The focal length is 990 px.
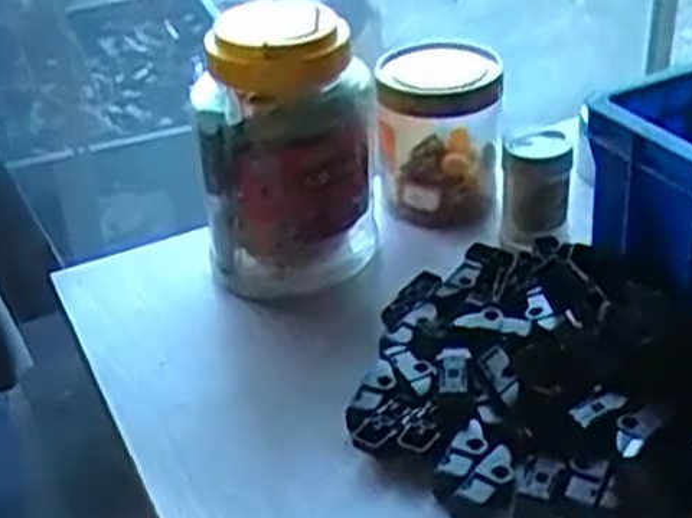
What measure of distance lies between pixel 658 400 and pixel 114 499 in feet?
2.673

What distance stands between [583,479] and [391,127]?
0.309 metres

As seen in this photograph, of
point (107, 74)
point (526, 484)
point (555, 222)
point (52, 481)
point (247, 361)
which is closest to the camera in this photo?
point (526, 484)

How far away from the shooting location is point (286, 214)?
0.627m

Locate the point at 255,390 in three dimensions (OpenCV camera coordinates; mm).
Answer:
(-54, 78, 583)

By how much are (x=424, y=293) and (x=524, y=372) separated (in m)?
0.109

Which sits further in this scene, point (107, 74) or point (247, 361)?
point (107, 74)

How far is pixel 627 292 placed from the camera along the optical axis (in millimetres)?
533

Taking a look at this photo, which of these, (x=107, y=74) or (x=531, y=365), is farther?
(x=107, y=74)

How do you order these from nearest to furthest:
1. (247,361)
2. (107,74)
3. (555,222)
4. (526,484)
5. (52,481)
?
(526,484), (247,361), (555,222), (52,481), (107,74)

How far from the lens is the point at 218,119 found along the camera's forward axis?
0.597m

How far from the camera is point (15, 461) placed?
109.1 cm

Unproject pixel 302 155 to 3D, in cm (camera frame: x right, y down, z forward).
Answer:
(-2.7, -6.2, 59.5)

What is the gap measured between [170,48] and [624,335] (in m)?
1.096

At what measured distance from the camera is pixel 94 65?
130.8 centimetres

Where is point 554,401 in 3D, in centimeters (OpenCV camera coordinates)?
(10.6, 7.2, 50.3)

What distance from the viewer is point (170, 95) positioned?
1279 millimetres

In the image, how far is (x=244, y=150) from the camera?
23.69 inches

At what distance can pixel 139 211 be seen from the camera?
1293mm

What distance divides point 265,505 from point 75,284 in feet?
0.791

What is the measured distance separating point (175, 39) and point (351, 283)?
956mm

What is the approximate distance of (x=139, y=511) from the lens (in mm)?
1164
